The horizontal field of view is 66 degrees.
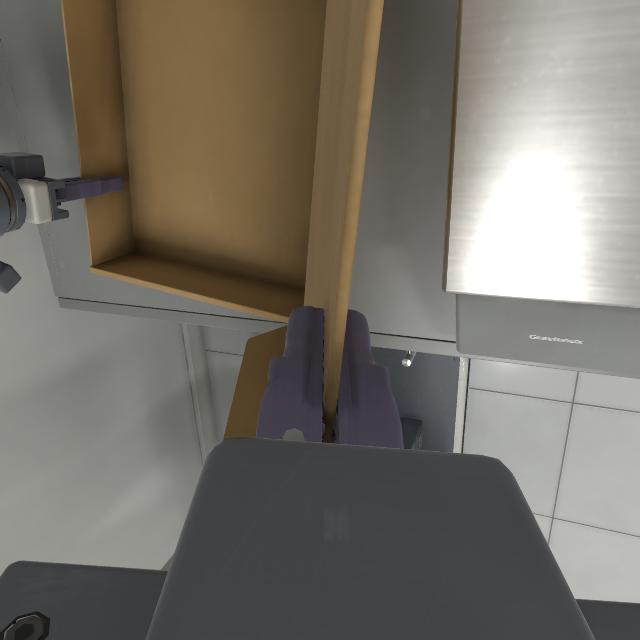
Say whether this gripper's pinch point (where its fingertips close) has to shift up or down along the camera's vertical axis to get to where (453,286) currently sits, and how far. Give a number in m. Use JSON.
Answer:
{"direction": "up", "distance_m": 0.032}

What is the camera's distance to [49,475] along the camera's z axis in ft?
3.92

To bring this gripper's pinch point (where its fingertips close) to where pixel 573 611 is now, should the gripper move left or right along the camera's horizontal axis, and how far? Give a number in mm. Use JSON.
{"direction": "right", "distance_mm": 16}

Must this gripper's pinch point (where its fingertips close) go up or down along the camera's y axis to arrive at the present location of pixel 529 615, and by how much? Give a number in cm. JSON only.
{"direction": "down", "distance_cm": 1.7}

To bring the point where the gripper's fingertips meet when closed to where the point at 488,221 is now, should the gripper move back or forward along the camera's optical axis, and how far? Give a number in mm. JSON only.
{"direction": "forward", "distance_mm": 224}

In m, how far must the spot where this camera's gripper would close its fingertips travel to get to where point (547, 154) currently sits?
0.28

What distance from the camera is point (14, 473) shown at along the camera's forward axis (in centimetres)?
110.6

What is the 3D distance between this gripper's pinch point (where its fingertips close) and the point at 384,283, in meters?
0.40

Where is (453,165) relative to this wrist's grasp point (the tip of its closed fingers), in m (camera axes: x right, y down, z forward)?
(0.104, -0.126, 0.218)

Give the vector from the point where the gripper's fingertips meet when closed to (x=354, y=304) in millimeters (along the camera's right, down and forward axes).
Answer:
(39, -22, 410)

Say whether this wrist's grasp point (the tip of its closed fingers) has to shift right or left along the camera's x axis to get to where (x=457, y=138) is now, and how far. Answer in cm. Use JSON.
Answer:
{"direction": "right", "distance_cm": 10.4}

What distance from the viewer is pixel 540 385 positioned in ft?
4.43

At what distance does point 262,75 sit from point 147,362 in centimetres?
114.6

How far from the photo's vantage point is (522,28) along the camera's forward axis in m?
0.34

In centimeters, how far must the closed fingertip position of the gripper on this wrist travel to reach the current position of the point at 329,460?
12.2

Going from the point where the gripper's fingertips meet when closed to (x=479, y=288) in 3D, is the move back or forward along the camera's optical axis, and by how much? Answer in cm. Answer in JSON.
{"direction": "forward", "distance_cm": 24.5}

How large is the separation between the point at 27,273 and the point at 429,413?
1.01 m

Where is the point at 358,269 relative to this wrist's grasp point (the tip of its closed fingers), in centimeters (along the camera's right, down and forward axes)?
(4.2, -6.2, 39.3)

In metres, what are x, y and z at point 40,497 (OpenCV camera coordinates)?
(-0.675, 0.429, 1.177)

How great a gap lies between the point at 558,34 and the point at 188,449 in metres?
1.67
